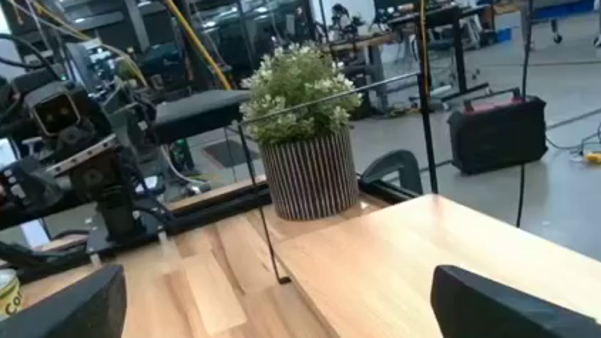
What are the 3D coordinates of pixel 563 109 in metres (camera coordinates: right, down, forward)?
(1.889, -0.423, 3.615)

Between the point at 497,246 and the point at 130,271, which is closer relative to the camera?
the point at 497,246

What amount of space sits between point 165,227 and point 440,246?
16.86 inches

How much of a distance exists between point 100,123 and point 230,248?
235mm

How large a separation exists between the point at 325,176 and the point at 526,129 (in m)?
2.48

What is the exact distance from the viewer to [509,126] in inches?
109.37

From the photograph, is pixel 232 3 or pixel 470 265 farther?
pixel 232 3

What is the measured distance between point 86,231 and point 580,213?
2192 millimetres

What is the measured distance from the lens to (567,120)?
3406 mm

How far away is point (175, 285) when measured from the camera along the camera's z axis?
1.772 ft

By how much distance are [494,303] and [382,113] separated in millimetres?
4493

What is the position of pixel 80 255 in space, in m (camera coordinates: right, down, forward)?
(-0.335, 0.132, 0.660)

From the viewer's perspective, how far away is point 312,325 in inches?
16.48

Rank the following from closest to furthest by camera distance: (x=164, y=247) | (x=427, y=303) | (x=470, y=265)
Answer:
(x=427, y=303)
(x=470, y=265)
(x=164, y=247)

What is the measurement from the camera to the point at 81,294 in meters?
0.08

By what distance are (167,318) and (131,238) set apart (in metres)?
0.24

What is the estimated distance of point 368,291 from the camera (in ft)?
1.24

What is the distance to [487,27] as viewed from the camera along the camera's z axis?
5.65 metres

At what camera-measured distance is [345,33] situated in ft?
15.84

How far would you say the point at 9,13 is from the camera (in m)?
4.36

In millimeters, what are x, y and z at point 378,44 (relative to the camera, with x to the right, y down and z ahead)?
(708, -1151, 4519)

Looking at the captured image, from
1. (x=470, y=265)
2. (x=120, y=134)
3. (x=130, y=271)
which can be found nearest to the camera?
(x=470, y=265)

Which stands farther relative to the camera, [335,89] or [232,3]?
[232,3]
